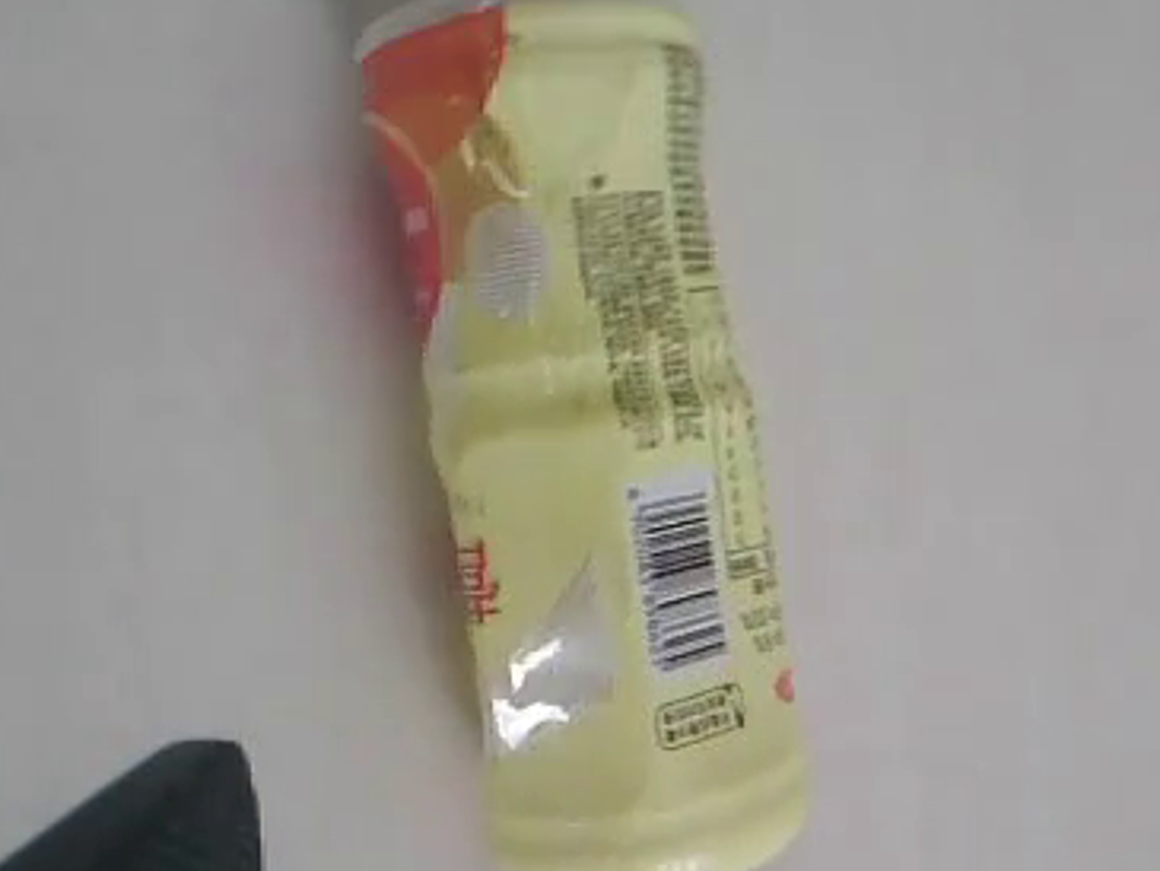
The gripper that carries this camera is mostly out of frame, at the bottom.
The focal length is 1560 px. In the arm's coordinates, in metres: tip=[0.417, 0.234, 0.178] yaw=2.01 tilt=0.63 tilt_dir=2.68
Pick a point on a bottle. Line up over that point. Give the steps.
Bottle: at (595, 507)
Where the gripper would land: (221, 593)
Offset right in the image: about 0.051 m
Offset up in the image: about 0.018 m
Image right, in the arm's axes = (cos(yaw), sin(yaw)) = (cos(2.01), sin(2.01)) = (-0.425, 0.905)
Image up, in the arm's axes = (-sin(yaw), cos(yaw)) = (-0.905, -0.425)
Move = offset right * image right + offset up * image up = 0.051 * (-0.425, 0.905) + 0.018 * (-0.905, -0.425) = (-0.038, 0.039) m
Target = tip + move = (0.417, 0.234) + (-0.038, 0.039) = (0.379, 0.273) m
Length of the move = sqrt((-0.038)^2 + 0.039^2) = 0.054 m
Lined up before the move (within 0.02 m)? 0.054 >= 0.02, so no
